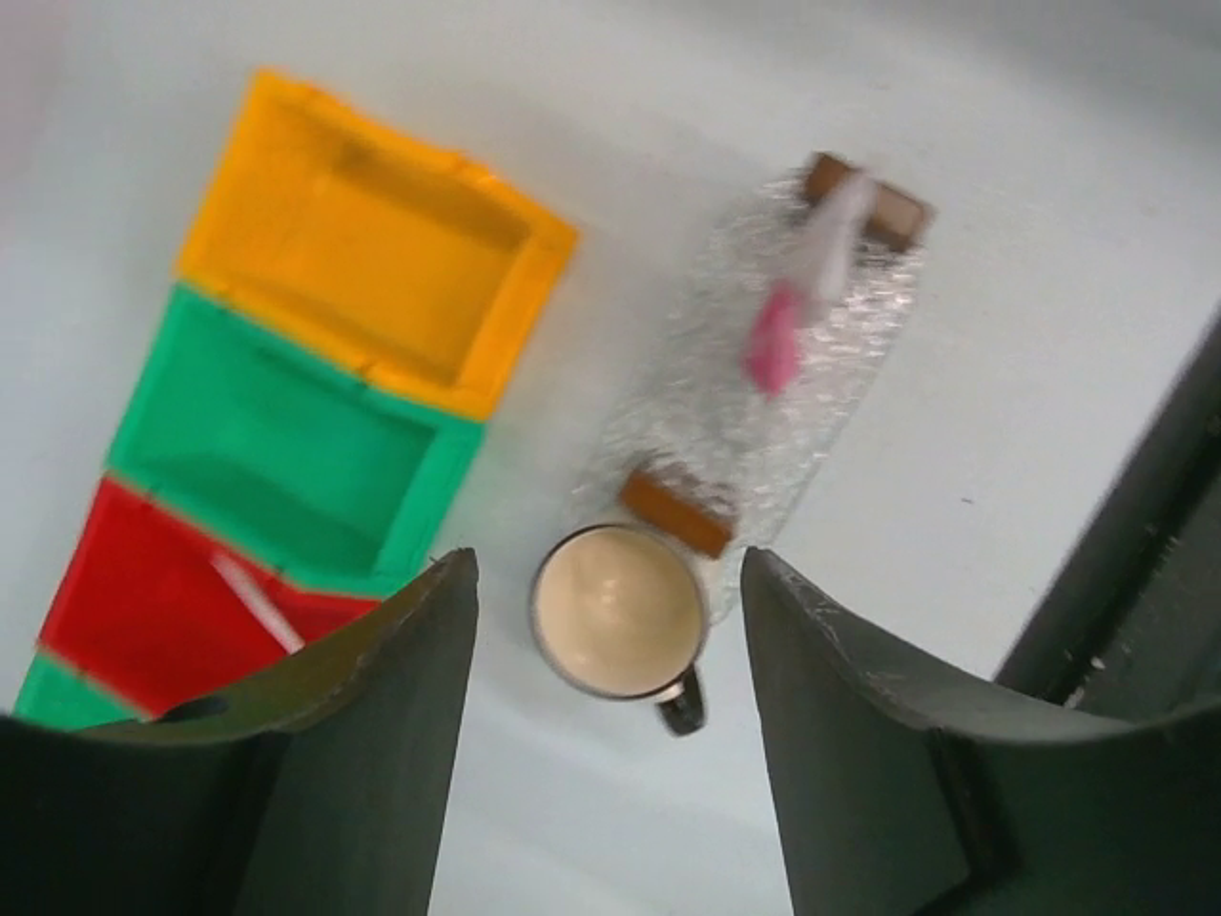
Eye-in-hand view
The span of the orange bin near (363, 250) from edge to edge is 119 mm.
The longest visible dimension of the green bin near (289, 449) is 184 mm.
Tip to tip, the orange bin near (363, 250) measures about 180 mm.
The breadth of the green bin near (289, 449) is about 115 mm.
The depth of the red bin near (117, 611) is 475 mm.
